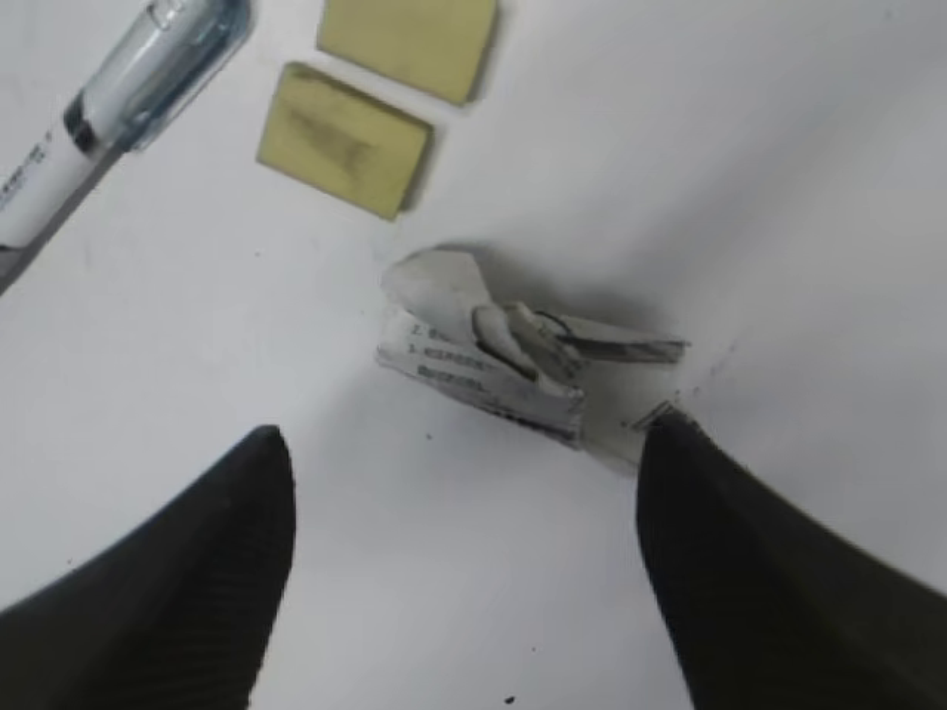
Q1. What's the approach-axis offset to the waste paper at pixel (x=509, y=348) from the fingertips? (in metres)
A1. 0.026 metres.

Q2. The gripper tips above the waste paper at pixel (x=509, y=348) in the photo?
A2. No.

